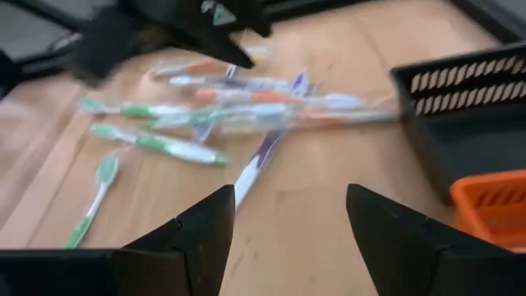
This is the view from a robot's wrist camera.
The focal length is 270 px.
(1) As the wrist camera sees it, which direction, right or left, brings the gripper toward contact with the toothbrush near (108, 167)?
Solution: left
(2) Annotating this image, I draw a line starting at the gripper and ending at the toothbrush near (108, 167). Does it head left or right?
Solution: left
